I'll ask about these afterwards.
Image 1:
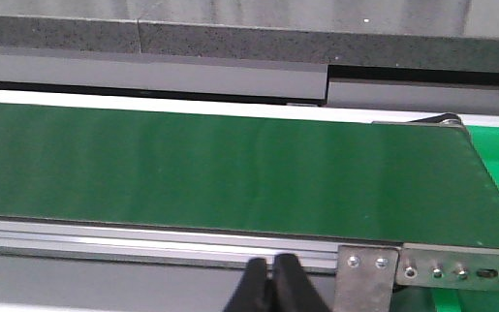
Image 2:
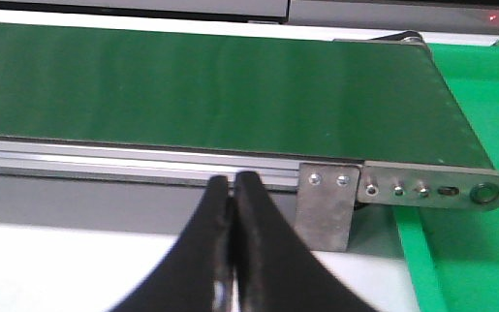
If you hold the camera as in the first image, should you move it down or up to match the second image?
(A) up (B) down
B
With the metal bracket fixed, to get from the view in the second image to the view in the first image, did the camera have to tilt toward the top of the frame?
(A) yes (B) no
A
